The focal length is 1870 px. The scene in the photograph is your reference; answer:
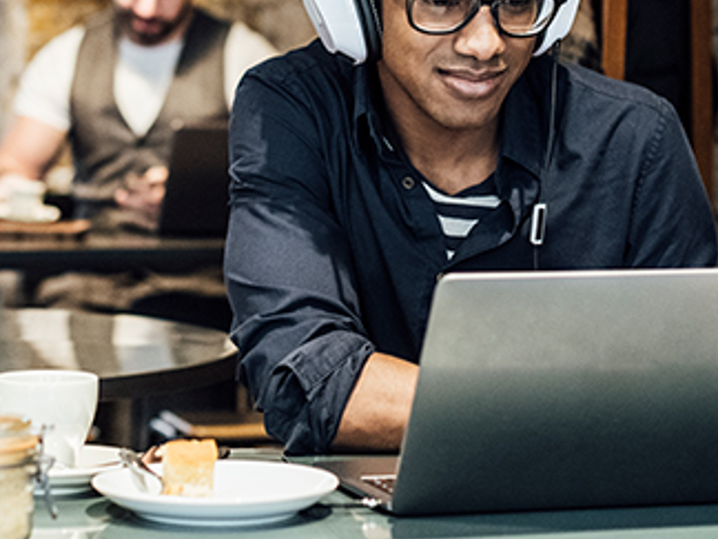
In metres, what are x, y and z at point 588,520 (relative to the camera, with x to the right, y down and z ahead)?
(0.18, 0.20, 1.52)

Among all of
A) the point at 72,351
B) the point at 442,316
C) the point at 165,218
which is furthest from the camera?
the point at 165,218

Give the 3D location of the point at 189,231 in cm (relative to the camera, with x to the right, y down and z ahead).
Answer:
(-33, -7, 358)

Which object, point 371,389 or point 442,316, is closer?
point 442,316

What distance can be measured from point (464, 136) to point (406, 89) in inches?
3.7

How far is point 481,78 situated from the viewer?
1.81 metres

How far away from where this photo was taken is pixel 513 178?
1.91m

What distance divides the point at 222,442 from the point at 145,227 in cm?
86

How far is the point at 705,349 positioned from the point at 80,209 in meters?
2.85

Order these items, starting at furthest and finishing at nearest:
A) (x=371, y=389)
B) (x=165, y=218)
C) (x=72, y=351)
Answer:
1. (x=165, y=218)
2. (x=72, y=351)
3. (x=371, y=389)

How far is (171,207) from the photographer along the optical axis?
140 inches

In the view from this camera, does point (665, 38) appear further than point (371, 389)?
Yes

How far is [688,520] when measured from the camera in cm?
154

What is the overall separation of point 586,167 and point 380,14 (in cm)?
26

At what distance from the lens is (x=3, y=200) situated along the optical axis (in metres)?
3.74

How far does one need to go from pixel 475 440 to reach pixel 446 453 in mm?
25

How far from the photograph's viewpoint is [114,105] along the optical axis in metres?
4.12

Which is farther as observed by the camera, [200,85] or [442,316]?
[200,85]

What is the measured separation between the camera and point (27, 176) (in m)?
4.14

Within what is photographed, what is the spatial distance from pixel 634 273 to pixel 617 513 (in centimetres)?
27

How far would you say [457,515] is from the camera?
1.50m

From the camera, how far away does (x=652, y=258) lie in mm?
1916

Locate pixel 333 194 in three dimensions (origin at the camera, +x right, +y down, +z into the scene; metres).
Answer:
(-0.03, -0.08, 1.90)
